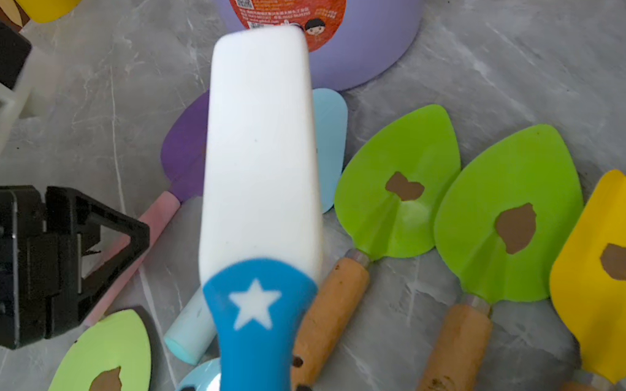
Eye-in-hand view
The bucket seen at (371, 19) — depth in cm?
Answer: From where the picture was taken, the bucket seen at (371, 19) is about 27.8 centimetres away.
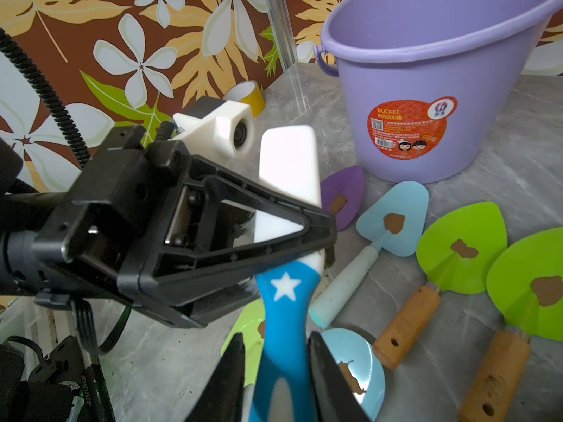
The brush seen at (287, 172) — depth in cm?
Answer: From where the picture was taken, the brush seen at (287, 172) is about 12.7 centimetres away.
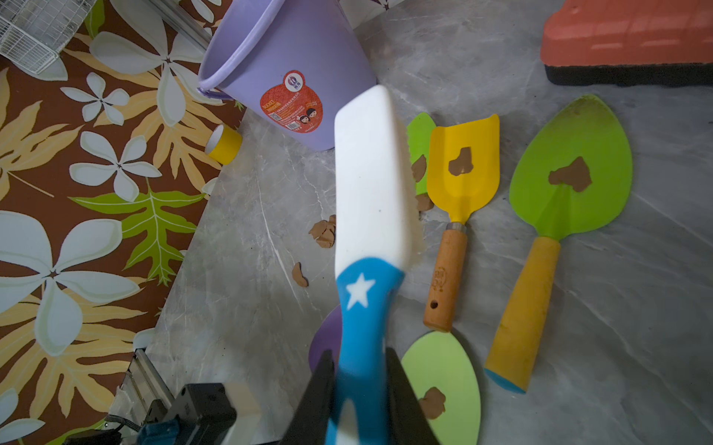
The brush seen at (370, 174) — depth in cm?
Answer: From where the picture was taken, the brush seen at (370, 174) is about 11.0 centimetres away.
